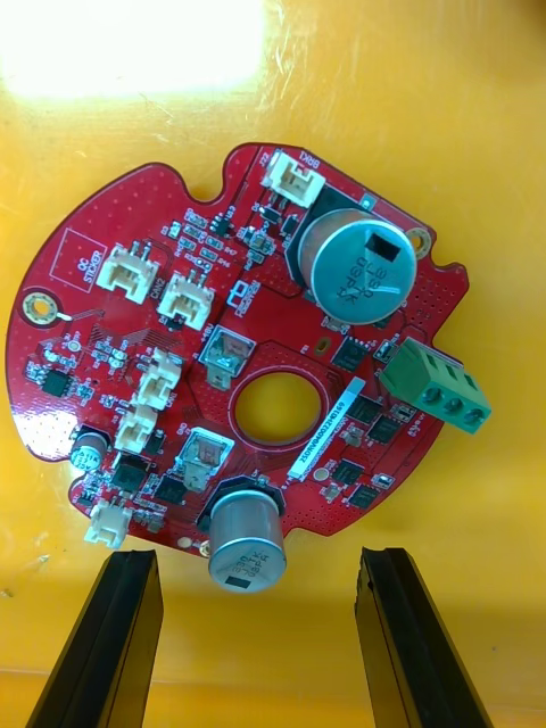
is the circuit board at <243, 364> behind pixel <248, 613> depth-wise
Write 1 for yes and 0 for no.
0

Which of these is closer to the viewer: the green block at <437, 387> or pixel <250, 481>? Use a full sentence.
Comparing the green block at <437, 387> with pixel <250, 481>, the nearer to the camera is the green block at <437, 387>.

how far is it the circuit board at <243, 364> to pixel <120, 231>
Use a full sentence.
The Euclidean distance from the circuit board at <243, 364> to pixel <120, 231> measures 3 cm.

